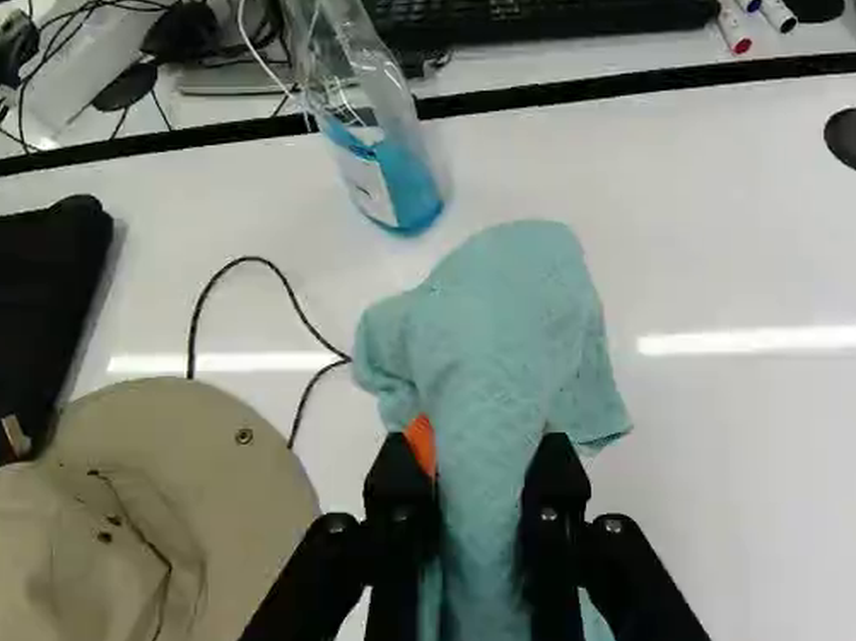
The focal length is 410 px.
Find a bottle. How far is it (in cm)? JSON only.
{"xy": [356, 93], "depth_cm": 27.2}
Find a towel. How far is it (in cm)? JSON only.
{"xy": [492, 349], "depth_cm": 12.0}
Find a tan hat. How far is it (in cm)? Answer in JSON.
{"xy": [89, 576], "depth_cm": 22.6}
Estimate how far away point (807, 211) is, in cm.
35.2
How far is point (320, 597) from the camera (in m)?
0.105
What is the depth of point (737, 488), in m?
0.275
